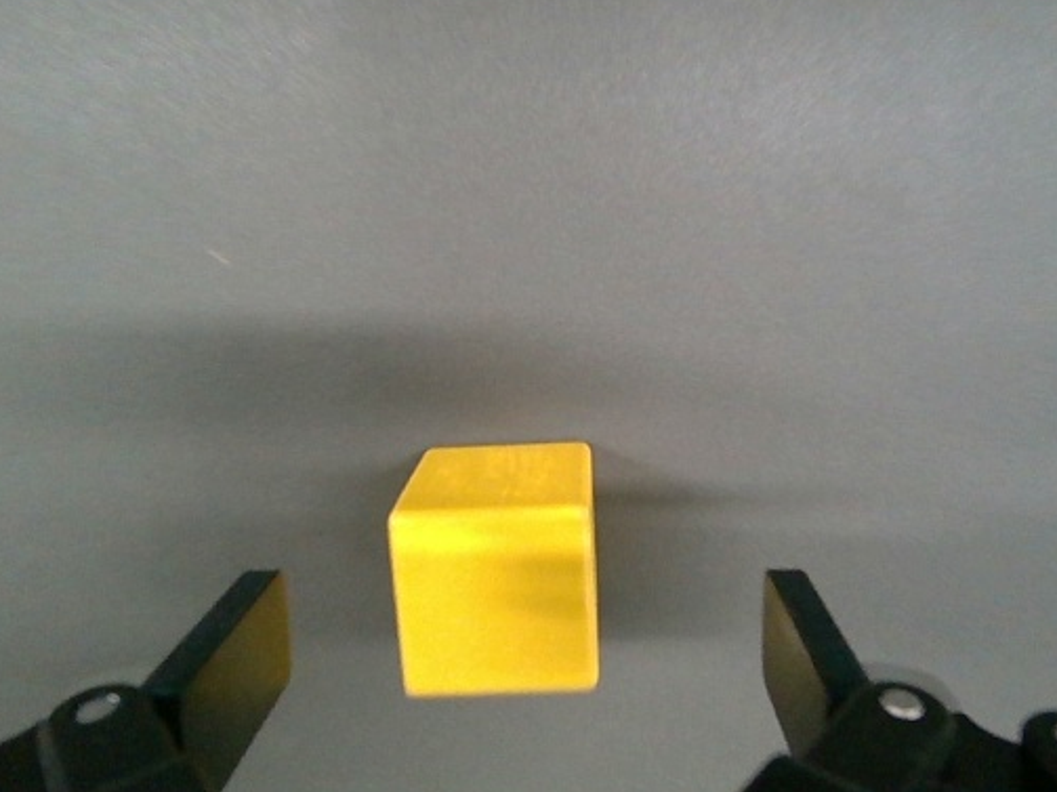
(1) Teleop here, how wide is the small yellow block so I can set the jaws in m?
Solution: 0.046 m
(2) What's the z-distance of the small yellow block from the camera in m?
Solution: 0.184 m
